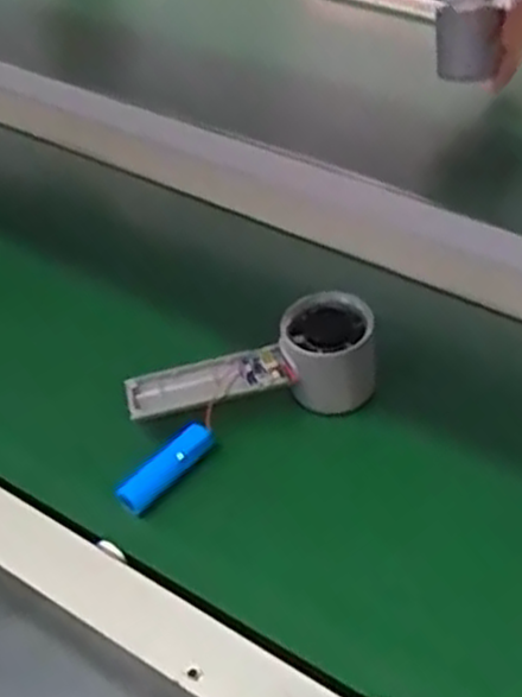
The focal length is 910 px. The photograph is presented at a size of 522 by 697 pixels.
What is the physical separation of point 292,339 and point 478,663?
0.221 metres

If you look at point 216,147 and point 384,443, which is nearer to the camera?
point 384,443

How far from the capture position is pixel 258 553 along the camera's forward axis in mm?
525

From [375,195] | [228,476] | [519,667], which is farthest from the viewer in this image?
[375,195]

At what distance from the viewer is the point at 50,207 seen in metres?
0.940

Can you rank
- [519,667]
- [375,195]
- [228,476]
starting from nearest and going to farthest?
[519,667], [228,476], [375,195]

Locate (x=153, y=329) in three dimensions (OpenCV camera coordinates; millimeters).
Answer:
(-96, -15, 836)

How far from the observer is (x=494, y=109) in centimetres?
93.5

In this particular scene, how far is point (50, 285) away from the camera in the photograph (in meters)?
0.795

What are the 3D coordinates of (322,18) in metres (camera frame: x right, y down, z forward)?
(0.077, -0.397, 1.151)

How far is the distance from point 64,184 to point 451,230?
41.4 cm

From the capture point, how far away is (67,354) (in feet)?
2.679

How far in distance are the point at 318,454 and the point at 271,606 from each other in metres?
0.098

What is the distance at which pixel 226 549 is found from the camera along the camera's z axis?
1.721ft

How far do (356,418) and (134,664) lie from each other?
20.7cm

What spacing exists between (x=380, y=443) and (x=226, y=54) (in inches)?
31.02

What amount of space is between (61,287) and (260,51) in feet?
1.768

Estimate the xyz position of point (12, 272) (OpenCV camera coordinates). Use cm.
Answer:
(-19.7, -5.8, 75.4)

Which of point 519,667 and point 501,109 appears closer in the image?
point 519,667

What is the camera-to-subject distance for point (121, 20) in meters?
1.187

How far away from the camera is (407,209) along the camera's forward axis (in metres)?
0.756

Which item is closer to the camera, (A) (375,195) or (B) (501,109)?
(A) (375,195)

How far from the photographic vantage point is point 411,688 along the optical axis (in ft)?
1.638
